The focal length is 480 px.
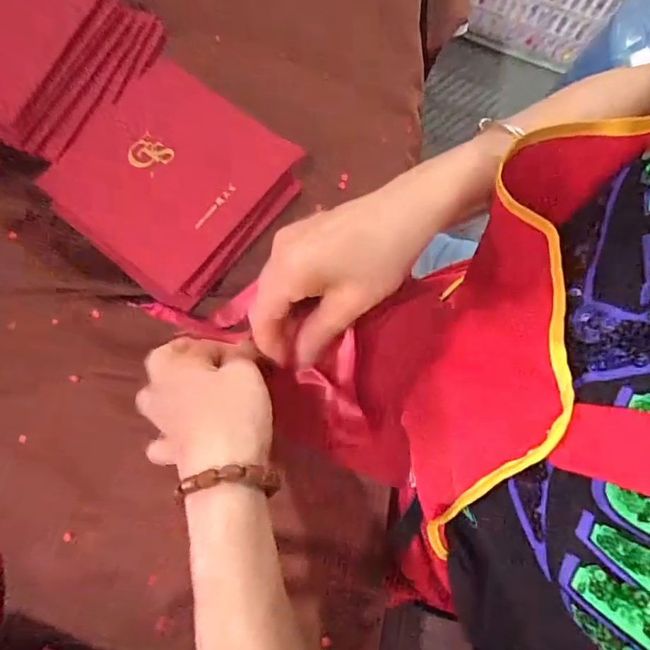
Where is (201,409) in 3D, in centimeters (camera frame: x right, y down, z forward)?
(-6.5, 4.4, 25.2)

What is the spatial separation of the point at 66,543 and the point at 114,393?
103 mm

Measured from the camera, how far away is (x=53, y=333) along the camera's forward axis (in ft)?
1.17

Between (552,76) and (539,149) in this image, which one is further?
(552,76)

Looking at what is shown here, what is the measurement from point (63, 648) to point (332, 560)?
18.0 cm

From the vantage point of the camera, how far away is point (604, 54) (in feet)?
2.49

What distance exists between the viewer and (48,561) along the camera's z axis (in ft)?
1.06

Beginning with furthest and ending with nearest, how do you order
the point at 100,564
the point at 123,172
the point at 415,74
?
the point at 415,74 → the point at 123,172 → the point at 100,564

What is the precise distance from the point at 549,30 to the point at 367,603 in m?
1.12

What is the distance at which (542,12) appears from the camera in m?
0.93

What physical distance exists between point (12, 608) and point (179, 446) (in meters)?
0.19

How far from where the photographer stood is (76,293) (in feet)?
1.19

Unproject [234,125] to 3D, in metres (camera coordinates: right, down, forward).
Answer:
(-0.069, -0.152, 0.365)

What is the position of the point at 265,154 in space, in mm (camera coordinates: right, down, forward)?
(-45, -129, 363)

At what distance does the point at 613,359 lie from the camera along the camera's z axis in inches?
6.67

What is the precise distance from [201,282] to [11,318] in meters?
0.15

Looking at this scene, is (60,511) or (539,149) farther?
(60,511)

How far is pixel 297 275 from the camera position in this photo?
246 millimetres

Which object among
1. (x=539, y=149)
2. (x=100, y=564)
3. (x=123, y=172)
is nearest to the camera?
(x=539, y=149)

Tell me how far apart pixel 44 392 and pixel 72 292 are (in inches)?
2.98

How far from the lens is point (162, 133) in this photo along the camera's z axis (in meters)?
0.36

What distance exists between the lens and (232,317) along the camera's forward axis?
0.33 metres

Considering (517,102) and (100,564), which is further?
(517,102)
